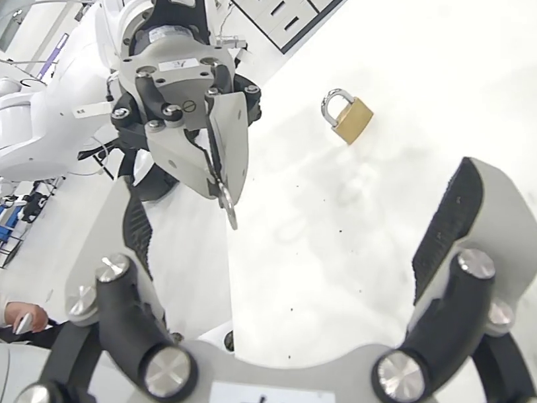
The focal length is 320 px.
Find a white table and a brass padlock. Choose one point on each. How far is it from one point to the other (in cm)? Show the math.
White table: at (506, 24), depth ≈ 28.2 cm
Brass padlock: at (347, 117), depth ≈ 34.4 cm
Offset across the image ≈ 15.5 cm
Depth offset = 34.4 - 28.2 = 6.2 cm
Distance = √(offset across the image² + depth offset²) = √(15.5² + 6.2²) = 16.7 cm
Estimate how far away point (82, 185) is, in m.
4.218
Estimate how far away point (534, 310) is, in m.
0.173
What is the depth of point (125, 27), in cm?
24.8
